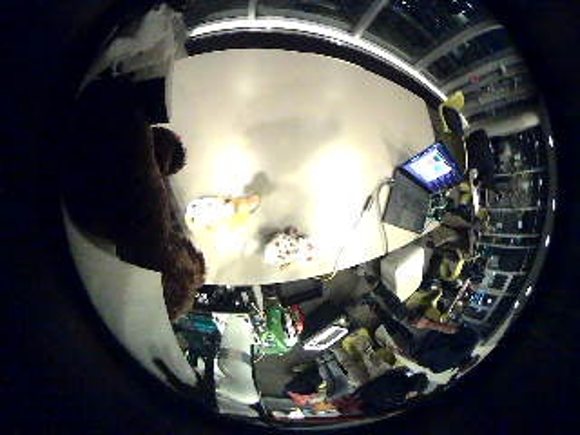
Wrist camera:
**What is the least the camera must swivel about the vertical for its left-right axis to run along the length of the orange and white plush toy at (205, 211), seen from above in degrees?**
3

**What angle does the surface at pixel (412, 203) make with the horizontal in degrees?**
1

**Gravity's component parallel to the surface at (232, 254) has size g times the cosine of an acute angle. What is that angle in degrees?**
90

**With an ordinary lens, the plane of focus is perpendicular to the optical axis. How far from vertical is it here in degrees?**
76

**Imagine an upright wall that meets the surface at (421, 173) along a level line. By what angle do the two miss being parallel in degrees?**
20

